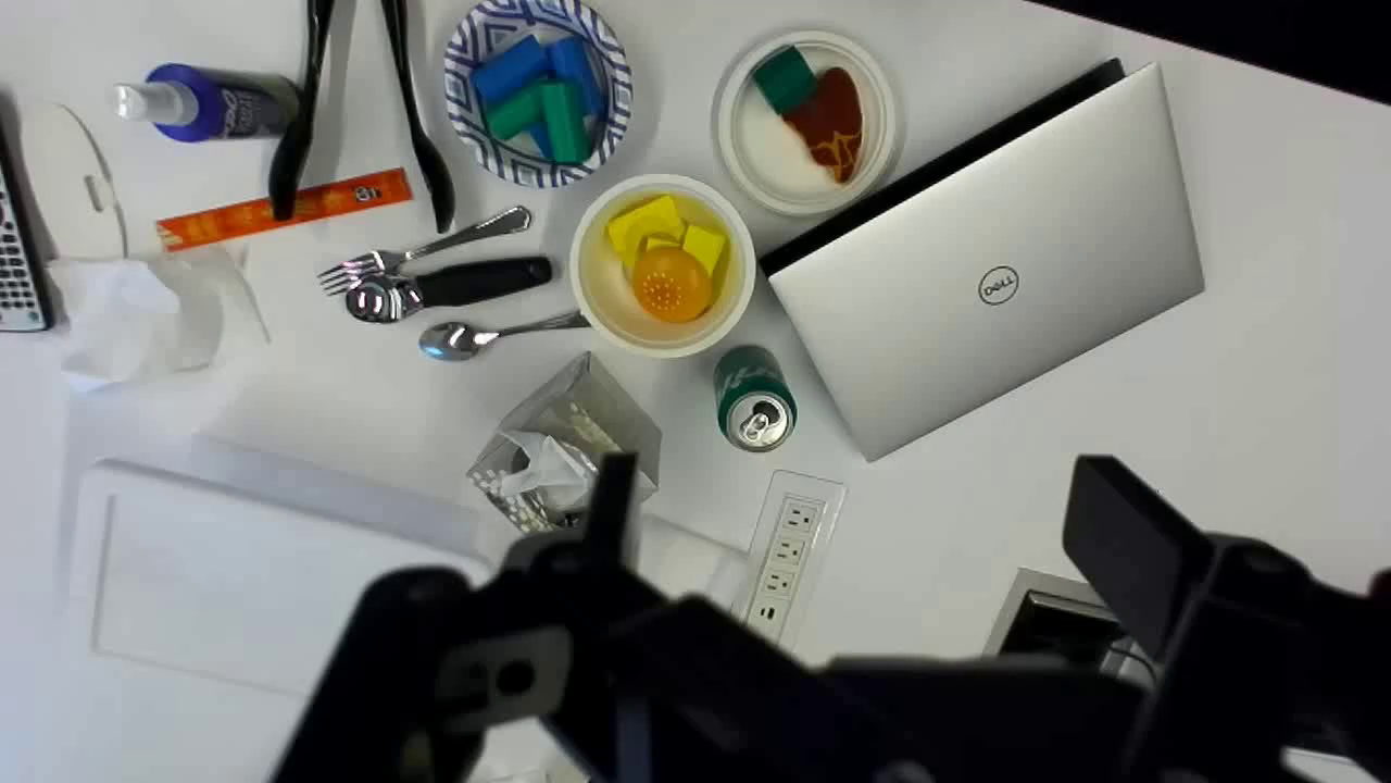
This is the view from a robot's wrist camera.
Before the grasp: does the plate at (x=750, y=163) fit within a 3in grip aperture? No
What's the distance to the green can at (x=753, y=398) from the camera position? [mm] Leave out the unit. 632
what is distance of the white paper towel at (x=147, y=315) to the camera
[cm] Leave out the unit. 70.1
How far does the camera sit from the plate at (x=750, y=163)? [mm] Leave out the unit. 686
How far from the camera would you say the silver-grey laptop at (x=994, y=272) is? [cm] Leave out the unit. 68.2
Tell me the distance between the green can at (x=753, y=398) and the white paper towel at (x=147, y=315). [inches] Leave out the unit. 21.1
